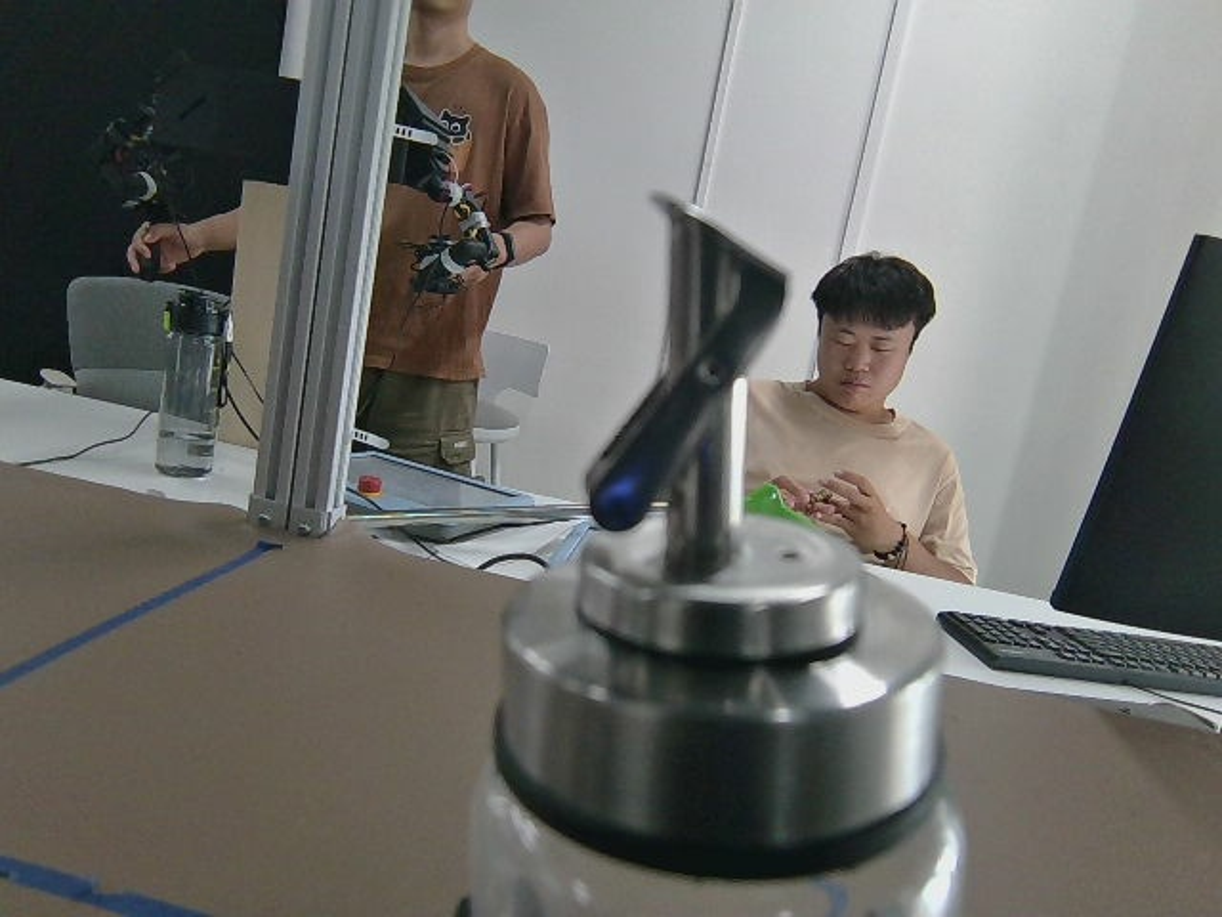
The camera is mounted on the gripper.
Putting the black monitor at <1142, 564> into the spot the bottle at <197, 316> currently occupies means moving it which way in the image, left or right?
Left
Turning the photo upside down by flipping it top to bottom, on which side would the black monitor appear, right or left?
Right
Would the black monitor take up more of the picture if it were relocated to the bottle at <197, 316>'s position?
No
If a photographer sorted just the black monitor and the bottle at <197, 316> into near and far layers, would the black monitor go in the foreground or the background?
The foreground
